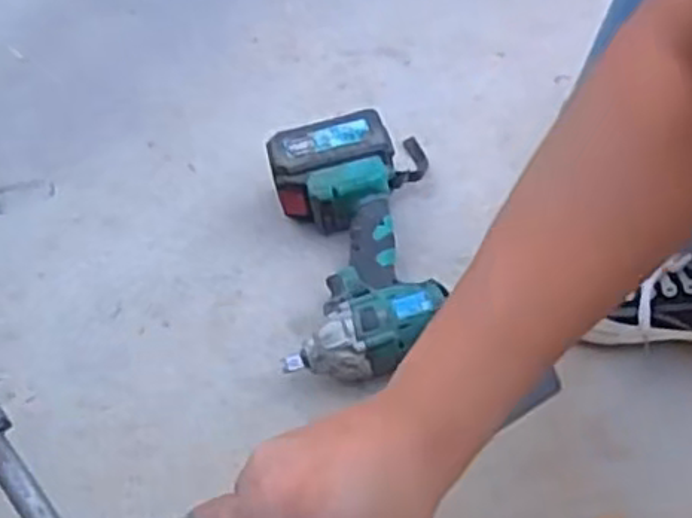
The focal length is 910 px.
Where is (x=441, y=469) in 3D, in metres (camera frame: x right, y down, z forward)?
(0.042, 0.093, 0.403)

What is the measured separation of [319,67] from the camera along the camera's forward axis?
1031mm

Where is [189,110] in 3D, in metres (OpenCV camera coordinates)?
(-0.175, -0.166, 1.014)

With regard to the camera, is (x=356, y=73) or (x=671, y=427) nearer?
(x=671, y=427)

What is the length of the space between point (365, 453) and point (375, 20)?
2.490ft

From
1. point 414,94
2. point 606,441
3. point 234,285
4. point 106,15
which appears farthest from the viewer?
point 106,15

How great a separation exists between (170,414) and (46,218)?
281 mm

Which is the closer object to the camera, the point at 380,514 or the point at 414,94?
the point at 380,514

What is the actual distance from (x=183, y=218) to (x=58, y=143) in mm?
199

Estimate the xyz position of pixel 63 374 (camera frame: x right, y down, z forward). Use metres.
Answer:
(-0.252, 0.103, 0.813)

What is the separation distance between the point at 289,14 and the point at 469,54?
23.7 cm

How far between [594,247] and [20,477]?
0.30 m

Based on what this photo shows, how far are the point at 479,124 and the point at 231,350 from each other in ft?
1.14

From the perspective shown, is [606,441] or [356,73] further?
[356,73]

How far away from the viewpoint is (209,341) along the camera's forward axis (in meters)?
0.82

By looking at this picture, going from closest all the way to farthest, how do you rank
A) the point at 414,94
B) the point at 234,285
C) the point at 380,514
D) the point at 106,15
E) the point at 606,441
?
the point at 380,514 < the point at 606,441 < the point at 234,285 < the point at 414,94 < the point at 106,15

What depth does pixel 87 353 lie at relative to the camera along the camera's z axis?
82.5cm

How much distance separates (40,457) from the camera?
75.6cm

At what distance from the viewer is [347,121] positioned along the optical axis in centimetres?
85.5

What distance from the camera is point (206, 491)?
738 mm

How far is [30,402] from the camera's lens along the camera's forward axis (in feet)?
2.62

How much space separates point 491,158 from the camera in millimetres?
901

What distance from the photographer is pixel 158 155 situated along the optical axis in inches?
38.38
